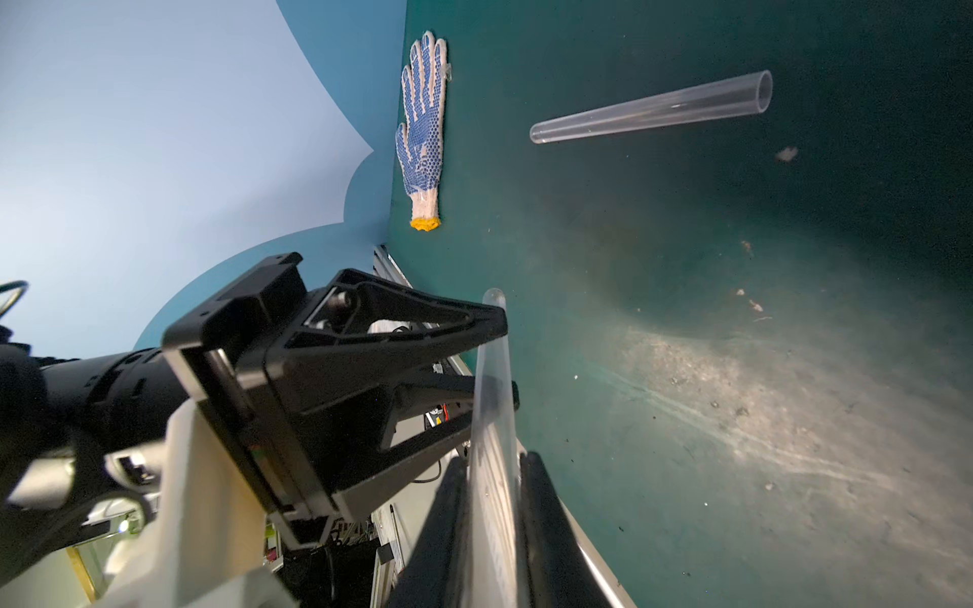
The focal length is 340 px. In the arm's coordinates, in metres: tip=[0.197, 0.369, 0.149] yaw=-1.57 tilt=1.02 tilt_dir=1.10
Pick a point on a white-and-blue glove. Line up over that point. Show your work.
White-and-blue glove: pixel (423, 74)
Spot straight below the gripper: (713, 383)
Error right in the image ~ -0.312 m
Error up in the image ~ 0.259 m
Image right, in the arm's axes = (cos(yaw), sin(yaw)) = (cos(-1.57), sin(-1.57)) = (0.001, -1.000)
Image up, in the arm's axes = (-sin(yaw), cos(yaw)) = (1.000, 0.001)
Move = error right * image right + error up * image up = -0.312 * (0.001, -1.000) + 0.259 * (1.000, 0.001) = (0.259, 0.312) m
Target = tip + move = (0.197, 0.369) + (0.259, 0.312) = (0.456, 0.681) m
Length of the move = sqrt(0.259**2 + 0.312**2) = 0.405 m
Lined up before the move (within 0.02 m)? 0.405 >= 0.02, so no
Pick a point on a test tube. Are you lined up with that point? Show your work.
Test tube: pixel (738, 96)
Spot straight below the gripper: (713, 383)
Error right in the image ~ 0.007 m
Error up in the image ~ 0.127 m
Image right, in the arm's axes = (cos(yaw), sin(yaw)) = (cos(-1.57), sin(-1.57)) = (0.001, -1.000)
Image up, in the arm's axes = (-sin(yaw), cos(yaw)) = (1.000, 0.001)
Move = error right * image right + error up * image up = 0.007 * (0.001, -1.000) + 0.127 * (1.000, 0.001) = (0.127, -0.007) m
Target = tip + move = (0.197, 0.369) + (0.127, -0.007) = (0.324, 0.362) m
Length of the move = sqrt(0.127**2 + (-0.007)**2) = 0.127 m
Lined up (within 0.02 m)? 0.127 >= 0.02, so no
